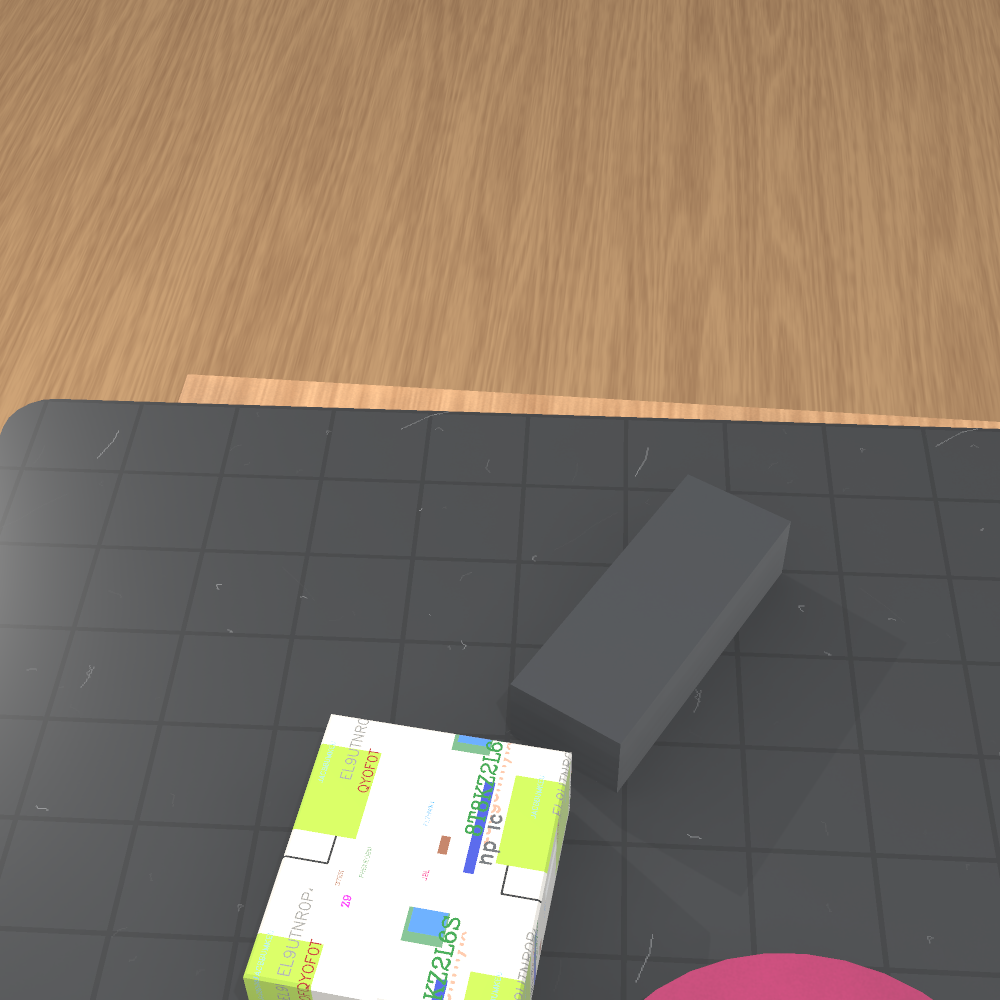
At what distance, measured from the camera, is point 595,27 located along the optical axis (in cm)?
213.4

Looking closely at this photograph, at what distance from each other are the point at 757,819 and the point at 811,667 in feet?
0.195

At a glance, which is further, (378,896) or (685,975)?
(378,896)

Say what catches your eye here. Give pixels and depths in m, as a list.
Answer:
- block (648, 631): 0.485 m

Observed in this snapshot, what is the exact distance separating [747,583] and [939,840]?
95 millimetres

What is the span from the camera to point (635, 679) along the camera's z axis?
1.551 feet

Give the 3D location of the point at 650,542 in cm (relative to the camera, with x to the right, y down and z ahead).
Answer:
(4.7, 1.3, 51.0)

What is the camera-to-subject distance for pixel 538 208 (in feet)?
6.109

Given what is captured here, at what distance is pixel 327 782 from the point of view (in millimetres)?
444

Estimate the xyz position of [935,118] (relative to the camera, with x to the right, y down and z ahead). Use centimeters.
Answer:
(53.2, -46.6, 198.0)

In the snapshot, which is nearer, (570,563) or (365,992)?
(365,992)

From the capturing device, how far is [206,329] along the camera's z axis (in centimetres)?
172.0

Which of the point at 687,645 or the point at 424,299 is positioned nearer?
the point at 687,645

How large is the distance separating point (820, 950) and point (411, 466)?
0.722 ft

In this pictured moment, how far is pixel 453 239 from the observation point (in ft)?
5.983

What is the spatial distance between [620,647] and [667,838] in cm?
5.7

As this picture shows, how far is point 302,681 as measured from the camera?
50.4 centimetres

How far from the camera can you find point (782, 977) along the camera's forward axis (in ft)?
1.256
